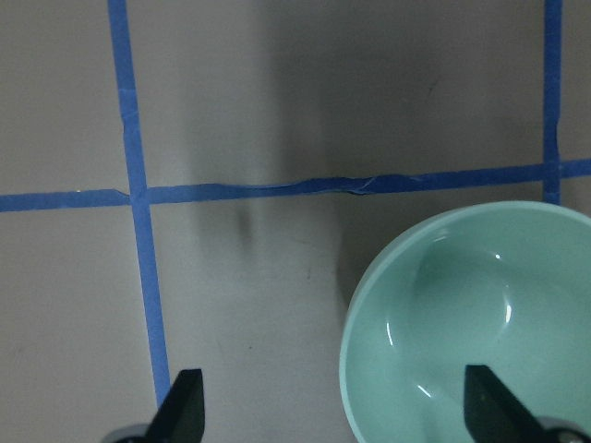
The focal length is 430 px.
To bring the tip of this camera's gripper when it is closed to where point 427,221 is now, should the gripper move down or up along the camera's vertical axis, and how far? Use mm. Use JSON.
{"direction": "up", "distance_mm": 59}

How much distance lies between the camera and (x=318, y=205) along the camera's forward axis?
0.818 ft

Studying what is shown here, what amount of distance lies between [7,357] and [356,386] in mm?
213

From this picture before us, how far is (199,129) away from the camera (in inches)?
9.48

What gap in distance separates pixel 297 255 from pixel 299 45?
0.387 ft

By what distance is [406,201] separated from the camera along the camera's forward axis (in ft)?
0.819

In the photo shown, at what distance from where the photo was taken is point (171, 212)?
0.817ft

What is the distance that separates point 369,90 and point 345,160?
0.040 meters

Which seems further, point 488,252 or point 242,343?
point 242,343

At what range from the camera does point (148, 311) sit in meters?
0.259

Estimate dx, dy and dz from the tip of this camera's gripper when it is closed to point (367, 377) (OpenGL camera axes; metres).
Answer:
(0.024, -0.024, -0.065)

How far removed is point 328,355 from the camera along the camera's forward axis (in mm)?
265

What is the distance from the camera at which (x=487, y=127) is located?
24.3 centimetres

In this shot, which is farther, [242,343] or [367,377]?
[242,343]

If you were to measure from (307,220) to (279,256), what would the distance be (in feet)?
0.089

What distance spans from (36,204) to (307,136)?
16.1cm

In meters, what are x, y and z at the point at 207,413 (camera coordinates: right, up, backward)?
(-0.057, -0.120, -0.271)

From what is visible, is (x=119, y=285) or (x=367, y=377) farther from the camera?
(x=119, y=285)

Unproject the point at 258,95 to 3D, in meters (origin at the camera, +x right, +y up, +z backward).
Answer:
(-0.022, 0.071, -0.238)

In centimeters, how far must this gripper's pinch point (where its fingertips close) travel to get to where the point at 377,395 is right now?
8.0

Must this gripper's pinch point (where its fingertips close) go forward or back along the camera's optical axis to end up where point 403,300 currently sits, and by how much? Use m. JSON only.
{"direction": "forward", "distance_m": 0.088}

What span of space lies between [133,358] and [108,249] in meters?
0.070

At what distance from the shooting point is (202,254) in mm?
253

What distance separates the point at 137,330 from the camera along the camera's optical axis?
0.260 meters

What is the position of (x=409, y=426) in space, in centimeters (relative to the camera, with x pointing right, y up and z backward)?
(6.0, -10.9, -22.9)
